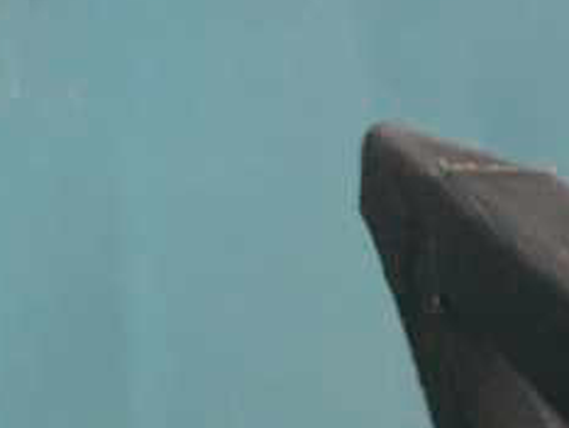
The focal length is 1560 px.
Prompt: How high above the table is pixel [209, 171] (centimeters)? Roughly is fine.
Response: 0

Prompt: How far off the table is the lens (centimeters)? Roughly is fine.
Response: 27

